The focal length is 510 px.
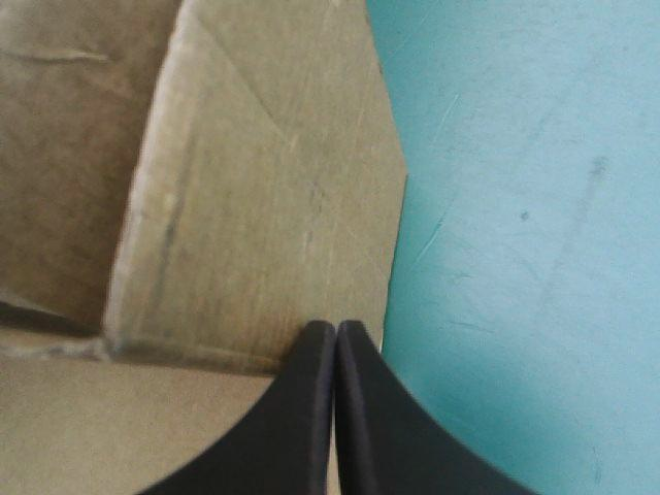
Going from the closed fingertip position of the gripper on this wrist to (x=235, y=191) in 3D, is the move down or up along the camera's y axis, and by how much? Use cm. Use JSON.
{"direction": "up", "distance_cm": 3.8}

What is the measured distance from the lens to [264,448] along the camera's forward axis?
7.0 centimetres

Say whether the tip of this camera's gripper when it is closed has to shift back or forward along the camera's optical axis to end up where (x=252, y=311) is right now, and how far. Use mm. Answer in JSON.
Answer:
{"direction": "back", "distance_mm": 22}

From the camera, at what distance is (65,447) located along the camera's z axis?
0.830ft

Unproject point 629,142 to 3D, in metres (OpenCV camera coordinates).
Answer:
(0.132, -0.036, 0.226)

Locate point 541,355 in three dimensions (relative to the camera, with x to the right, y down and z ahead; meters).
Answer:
(0.088, 0.055, 0.213)

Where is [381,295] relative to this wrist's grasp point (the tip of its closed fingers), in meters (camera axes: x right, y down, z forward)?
(0.021, -0.002, 0.093)

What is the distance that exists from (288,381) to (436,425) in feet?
0.09

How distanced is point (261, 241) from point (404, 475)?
0.05 m

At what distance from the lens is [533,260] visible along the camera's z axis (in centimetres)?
22.4

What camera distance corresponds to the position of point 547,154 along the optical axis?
0.23m

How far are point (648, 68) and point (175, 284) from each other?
0.792 feet

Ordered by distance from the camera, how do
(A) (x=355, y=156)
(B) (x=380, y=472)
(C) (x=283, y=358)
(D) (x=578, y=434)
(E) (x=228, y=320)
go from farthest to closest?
1. (D) (x=578, y=434)
2. (A) (x=355, y=156)
3. (C) (x=283, y=358)
4. (E) (x=228, y=320)
5. (B) (x=380, y=472)

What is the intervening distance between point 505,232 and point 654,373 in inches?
3.08

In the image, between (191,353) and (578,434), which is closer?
(191,353)

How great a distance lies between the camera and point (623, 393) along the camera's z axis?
0.20 meters

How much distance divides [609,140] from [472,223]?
0.228ft

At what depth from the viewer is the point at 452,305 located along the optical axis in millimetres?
227

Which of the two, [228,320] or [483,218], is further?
[483,218]

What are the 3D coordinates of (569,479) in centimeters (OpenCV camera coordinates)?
(9.3, 9.9, 19.9)

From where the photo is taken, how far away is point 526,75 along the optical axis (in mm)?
246

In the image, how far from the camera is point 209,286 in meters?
0.09

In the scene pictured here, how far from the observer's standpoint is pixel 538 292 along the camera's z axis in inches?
8.66

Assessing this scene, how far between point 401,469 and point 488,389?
16.6cm

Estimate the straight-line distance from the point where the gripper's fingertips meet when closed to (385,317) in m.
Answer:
0.11

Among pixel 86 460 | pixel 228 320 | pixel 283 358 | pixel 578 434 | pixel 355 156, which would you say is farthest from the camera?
pixel 86 460
